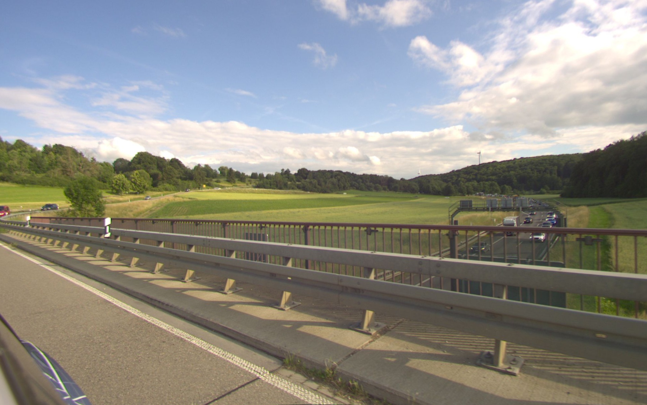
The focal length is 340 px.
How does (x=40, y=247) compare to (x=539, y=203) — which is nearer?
(x=40, y=247)

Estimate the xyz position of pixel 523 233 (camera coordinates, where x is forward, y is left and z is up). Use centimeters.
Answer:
(352, -215, -33)

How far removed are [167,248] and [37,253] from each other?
257 inches

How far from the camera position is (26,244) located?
15.4 metres

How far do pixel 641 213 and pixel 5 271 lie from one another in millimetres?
93382

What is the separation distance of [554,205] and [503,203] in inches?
240

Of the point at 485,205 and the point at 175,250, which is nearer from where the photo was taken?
the point at 175,250

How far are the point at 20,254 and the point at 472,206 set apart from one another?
1991 inches

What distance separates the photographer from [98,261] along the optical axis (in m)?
8.85

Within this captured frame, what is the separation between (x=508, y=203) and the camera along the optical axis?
4707 cm

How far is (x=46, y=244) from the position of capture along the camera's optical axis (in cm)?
1414

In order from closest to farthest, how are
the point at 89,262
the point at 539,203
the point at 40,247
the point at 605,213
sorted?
the point at 89,262 < the point at 40,247 < the point at 539,203 < the point at 605,213

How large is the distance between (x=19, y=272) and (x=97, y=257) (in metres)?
1.81

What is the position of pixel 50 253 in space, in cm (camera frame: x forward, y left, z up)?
(1155, 920, -174)

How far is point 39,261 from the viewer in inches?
417

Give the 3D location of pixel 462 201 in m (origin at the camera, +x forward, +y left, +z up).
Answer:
(50.72, -21.79, -0.06)

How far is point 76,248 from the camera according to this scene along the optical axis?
1159 centimetres

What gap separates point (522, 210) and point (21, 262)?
50.5 m

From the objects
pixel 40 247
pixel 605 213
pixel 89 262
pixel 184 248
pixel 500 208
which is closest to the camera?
pixel 184 248

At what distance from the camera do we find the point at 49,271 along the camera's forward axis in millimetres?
8297

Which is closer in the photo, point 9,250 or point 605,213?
point 9,250

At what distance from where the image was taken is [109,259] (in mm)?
8881

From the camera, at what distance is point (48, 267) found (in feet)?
29.9
